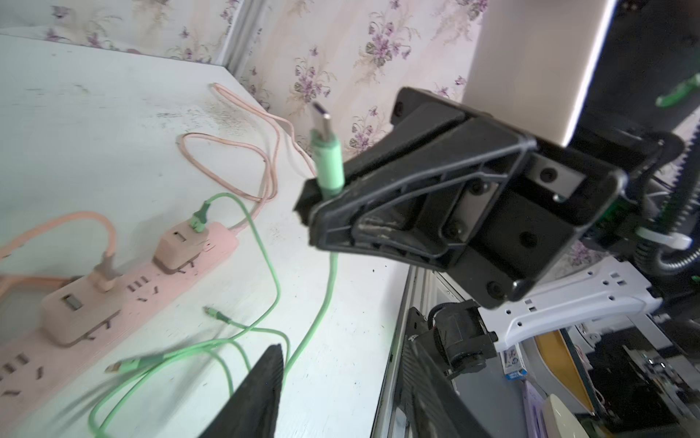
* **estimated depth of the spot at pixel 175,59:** 58 cm
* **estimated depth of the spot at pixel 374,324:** 44 cm
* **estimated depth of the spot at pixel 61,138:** 30 cm
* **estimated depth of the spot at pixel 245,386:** 7 cm
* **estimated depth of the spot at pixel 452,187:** 10 cm
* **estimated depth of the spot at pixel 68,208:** 26 cm
